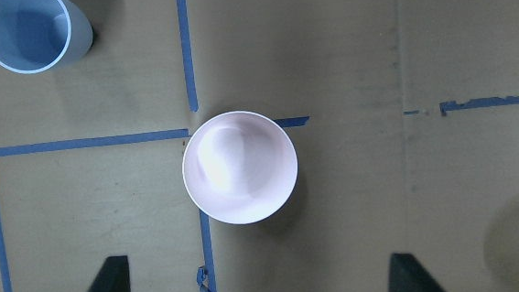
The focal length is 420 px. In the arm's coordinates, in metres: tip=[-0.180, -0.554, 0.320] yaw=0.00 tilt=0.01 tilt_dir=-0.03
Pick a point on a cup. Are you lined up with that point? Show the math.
Cup: pixel (34, 31)
Where the gripper would land: (237, 129)
Offset right in the image: about -0.211 m
Offset up in the image: about 0.107 m
Image right, in the arm's axes = (cos(yaw), sin(yaw)) = (cos(0.00), sin(0.00)) = (1.000, 0.000)
Image up, in the arm's axes = (-sin(yaw), cos(yaw)) = (0.000, 1.000)
Move = offset right * image right + offset up * image up = -0.211 * (1.000, 0.000) + 0.107 * (0.000, 1.000) = (-0.211, 0.107) m
Target = tip + move = (-0.180, -0.554) + (-0.211, 0.107) = (-0.391, -0.447) m
Distance to move = sqrt((-0.211)^2 + 0.107^2) = 0.237 m
Lined up (within 0.02 m)? 0.237 >= 0.02, so no
